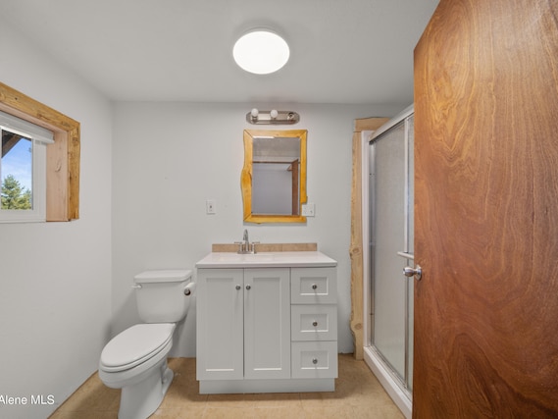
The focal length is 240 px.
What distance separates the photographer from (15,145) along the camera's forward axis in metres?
1.27

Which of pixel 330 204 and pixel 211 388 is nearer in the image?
pixel 211 388

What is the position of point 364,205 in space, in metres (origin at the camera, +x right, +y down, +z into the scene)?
(0.68, -0.03, 2.00)

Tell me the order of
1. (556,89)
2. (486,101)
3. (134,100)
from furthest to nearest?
(134,100) > (486,101) > (556,89)

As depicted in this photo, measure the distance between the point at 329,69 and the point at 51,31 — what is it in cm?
153

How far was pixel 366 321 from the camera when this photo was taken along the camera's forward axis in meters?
1.97

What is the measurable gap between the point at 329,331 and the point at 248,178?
1238mm

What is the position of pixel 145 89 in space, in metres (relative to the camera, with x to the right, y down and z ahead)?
(-1.00, -0.89, 1.76)

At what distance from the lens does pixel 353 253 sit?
2.02m

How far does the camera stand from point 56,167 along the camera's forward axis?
1464 millimetres

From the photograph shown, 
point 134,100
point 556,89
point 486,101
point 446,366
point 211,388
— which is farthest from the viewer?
point 134,100

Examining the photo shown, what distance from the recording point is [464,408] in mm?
696

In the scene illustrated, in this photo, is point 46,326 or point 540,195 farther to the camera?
point 46,326

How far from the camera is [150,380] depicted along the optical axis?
1.40 metres

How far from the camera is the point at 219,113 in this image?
6.49ft

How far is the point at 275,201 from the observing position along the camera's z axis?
2.02 meters

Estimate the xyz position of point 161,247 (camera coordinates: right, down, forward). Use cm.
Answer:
(-97, 31, 194)

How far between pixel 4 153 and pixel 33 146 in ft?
0.64

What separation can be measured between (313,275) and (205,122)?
1.46m

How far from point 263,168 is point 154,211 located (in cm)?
96

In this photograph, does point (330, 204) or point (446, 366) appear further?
point (330, 204)

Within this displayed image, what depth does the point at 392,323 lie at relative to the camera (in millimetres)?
1628

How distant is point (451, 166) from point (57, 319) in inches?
81.0
